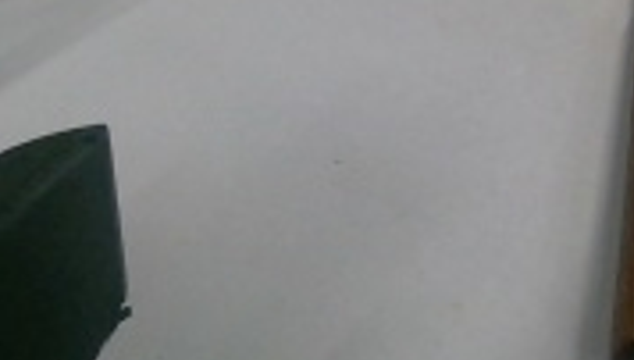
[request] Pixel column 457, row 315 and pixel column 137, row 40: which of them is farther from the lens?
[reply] pixel column 137, row 40
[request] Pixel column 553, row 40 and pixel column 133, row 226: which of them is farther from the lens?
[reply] pixel column 553, row 40
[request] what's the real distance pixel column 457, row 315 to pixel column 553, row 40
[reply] 8.1 cm
